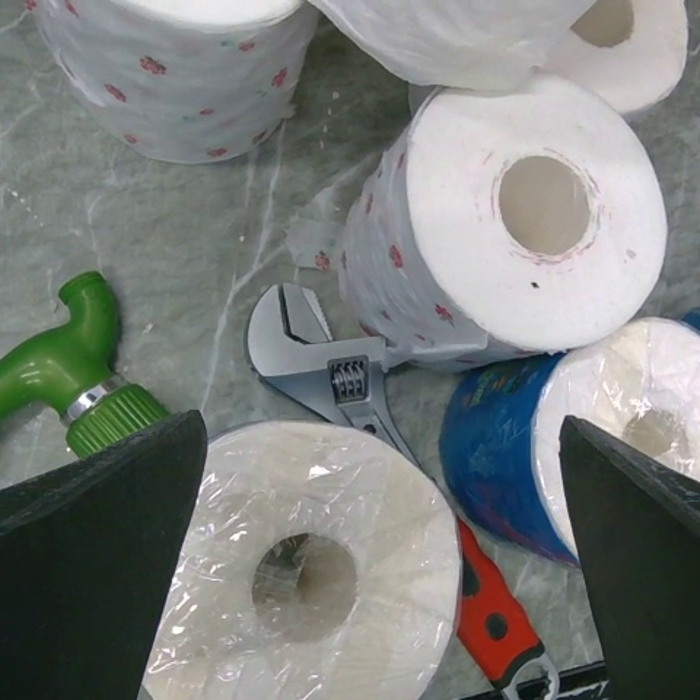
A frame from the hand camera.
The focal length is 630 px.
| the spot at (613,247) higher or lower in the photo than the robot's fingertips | higher |
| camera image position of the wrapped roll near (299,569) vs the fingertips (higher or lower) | lower |
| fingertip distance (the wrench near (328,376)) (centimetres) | 16.1 |
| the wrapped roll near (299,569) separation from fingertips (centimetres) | 8.2 |
